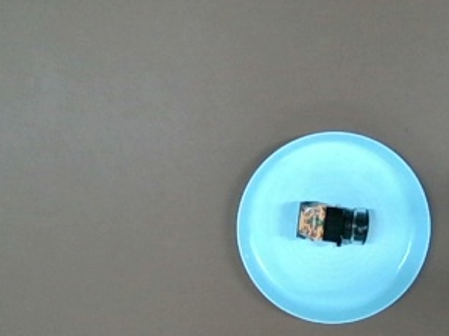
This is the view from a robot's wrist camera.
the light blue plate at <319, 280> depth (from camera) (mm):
584
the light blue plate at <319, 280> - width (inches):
7.3
